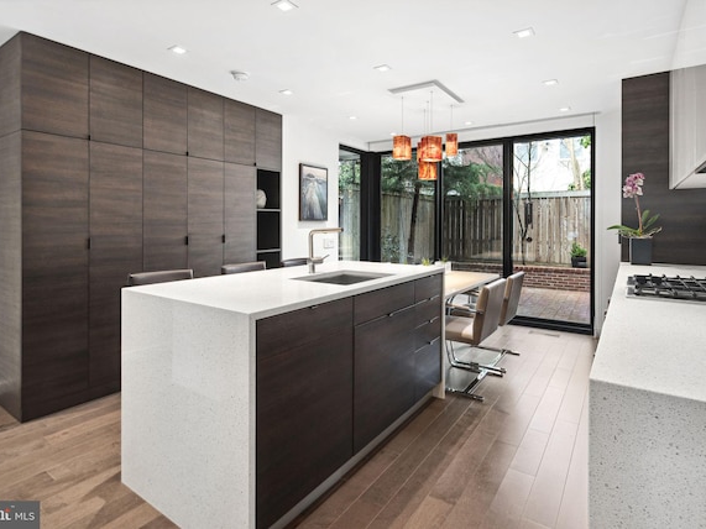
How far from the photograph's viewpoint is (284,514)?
6.01ft

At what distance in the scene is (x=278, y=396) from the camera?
5.70ft

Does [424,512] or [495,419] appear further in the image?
[495,419]

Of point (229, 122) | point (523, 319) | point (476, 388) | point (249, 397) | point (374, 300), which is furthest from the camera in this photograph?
point (523, 319)

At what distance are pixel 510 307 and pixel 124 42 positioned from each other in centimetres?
367

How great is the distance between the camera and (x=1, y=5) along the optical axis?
2.58m

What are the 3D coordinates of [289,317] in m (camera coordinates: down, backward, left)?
(0.21, -1.79, 0.26)

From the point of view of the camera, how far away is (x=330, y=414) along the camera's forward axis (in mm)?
2074

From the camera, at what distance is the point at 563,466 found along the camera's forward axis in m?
2.38

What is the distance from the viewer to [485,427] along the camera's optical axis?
2.84 m

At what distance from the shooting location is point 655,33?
2954mm

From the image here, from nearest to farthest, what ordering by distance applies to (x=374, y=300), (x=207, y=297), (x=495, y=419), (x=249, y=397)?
(x=249, y=397) < (x=207, y=297) < (x=374, y=300) < (x=495, y=419)

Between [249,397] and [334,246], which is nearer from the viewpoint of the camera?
[249,397]

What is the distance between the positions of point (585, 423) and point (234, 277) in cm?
245

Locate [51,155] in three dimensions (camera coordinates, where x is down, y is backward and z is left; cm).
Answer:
(-76, -305, 209)

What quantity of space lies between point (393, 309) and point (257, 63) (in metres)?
2.30

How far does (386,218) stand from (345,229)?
2.60ft

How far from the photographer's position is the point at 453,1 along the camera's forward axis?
2565 mm

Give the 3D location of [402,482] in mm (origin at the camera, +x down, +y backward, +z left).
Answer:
(1097, -2219, -248)

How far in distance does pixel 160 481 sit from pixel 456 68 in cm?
350

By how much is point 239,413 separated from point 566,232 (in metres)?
5.07

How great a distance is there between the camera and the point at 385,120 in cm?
536

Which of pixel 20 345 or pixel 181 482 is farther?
pixel 20 345
